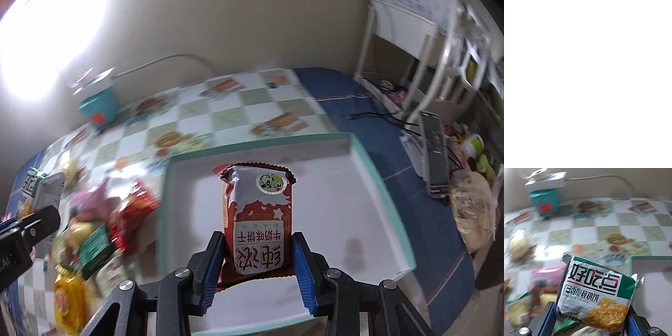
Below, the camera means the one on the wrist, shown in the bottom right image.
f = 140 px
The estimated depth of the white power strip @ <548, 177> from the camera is 34.8cm.
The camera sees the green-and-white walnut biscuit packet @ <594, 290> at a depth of 10.2cm.
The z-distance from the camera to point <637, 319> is 8.6cm.
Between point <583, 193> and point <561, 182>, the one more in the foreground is point <561, 182>.
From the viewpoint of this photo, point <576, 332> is 20.9cm away.
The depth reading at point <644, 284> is 27.2cm.
